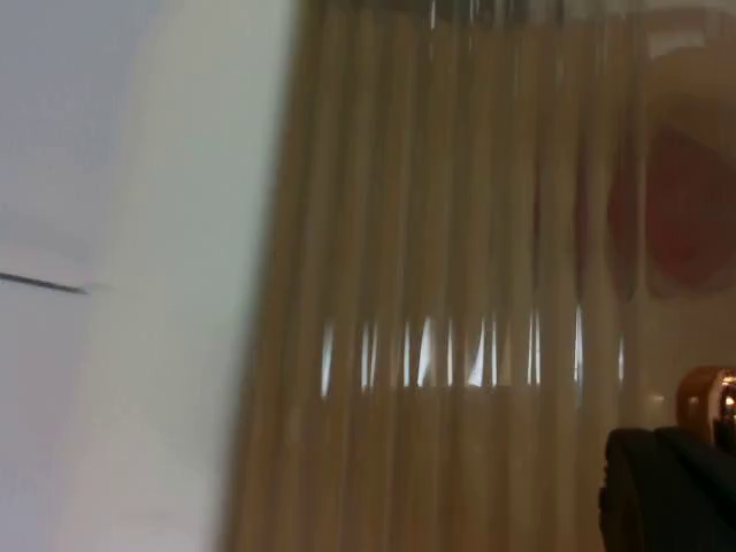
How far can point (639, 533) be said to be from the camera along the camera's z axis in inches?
4.30

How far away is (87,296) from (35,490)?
11.6cm

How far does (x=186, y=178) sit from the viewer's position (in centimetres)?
43.8

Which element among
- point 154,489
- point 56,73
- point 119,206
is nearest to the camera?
point 56,73

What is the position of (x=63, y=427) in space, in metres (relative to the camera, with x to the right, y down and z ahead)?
(-0.179, 0.080, 0.412)

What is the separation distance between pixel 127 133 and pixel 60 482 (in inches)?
8.18

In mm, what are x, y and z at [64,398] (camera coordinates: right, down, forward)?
(-176, 63, 408)

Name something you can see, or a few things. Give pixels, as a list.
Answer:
- red block (677, 206)
- ribbed lid (460, 288)

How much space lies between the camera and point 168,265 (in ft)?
1.46

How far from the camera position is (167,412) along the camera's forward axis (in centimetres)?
46.5

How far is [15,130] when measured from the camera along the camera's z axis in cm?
34.3

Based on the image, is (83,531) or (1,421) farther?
(83,531)

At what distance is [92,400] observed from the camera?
42.4 cm

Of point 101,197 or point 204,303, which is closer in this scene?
point 101,197

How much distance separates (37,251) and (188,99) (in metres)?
0.13

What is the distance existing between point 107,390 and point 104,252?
0.09 m

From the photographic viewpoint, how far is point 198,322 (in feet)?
1.52

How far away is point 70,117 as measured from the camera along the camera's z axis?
14.37 inches
